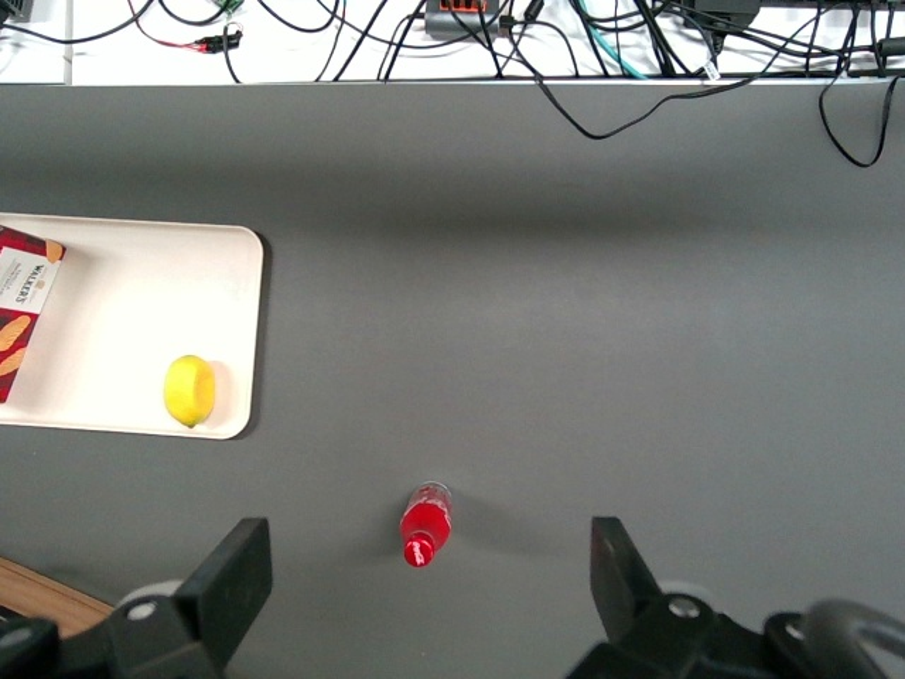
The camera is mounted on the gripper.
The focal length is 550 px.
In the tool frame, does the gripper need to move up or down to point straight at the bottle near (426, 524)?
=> Down
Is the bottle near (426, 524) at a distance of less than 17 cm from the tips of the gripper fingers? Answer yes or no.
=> No
